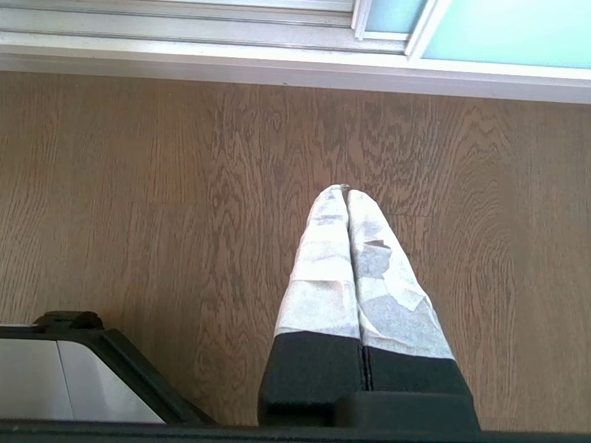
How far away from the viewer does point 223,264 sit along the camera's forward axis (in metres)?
0.669

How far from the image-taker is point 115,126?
700mm

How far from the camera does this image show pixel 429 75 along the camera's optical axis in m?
0.660

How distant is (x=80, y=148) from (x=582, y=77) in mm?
852

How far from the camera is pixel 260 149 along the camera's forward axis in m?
0.694

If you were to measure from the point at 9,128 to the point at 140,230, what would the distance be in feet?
0.962

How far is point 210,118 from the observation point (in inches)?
27.64

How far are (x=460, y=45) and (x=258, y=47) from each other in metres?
0.311

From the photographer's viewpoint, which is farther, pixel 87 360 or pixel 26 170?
pixel 26 170

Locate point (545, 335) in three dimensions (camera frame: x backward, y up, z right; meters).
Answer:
(-0.658, -0.194, 0.425)

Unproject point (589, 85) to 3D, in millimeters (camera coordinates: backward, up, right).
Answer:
(-654, 231, 497)

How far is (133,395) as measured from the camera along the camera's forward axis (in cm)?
39.2

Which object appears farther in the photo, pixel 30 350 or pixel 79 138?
pixel 79 138

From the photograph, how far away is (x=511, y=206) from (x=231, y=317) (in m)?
0.516

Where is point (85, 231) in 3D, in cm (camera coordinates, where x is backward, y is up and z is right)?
(-67.6, -1.6, -35.3)

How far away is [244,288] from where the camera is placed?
663mm

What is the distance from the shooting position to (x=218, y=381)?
0.646 metres

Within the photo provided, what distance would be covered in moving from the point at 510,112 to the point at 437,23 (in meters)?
0.258

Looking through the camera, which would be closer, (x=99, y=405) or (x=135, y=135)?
(x=99, y=405)

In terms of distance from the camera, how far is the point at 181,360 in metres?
0.650

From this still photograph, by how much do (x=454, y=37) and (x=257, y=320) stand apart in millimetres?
527
